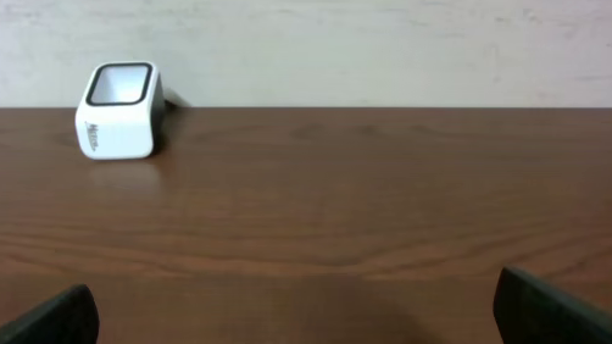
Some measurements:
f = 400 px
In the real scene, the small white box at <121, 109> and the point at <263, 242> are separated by 0.237 meters, point to point.
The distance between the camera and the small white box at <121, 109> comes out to 0.440 meters.
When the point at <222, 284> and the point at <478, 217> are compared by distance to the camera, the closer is the point at <222, 284>.
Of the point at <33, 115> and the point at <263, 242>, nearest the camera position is the point at <263, 242>.
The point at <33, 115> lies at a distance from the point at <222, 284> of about 0.473 meters.
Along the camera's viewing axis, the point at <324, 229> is 0.366 meters out.
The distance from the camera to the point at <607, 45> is 0.566 meters.
